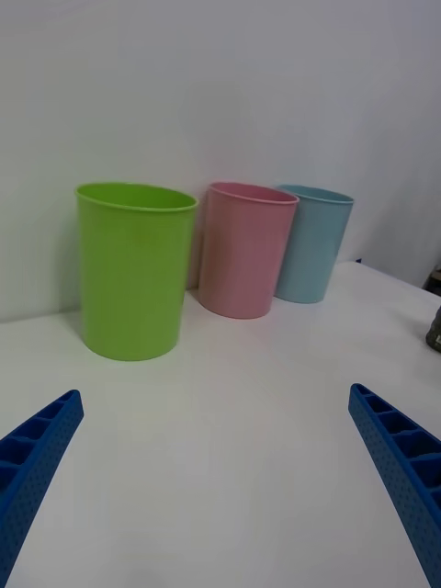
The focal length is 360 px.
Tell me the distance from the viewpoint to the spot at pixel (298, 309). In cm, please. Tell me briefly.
The spot at pixel (298, 309) appears at a camera distance of 72.9 cm.
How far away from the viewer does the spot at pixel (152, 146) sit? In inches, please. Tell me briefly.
The spot at pixel (152, 146) sits 22.2 in from the camera.
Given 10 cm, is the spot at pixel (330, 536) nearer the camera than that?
no
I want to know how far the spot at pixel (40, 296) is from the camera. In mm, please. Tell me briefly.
The camera sees the spot at pixel (40, 296) at a depth of 569 mm.
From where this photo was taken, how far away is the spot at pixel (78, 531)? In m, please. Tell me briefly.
From where the picture was taken, the spot at pixel (78, 531) is about 0.297 m away.
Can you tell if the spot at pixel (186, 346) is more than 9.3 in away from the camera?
yes
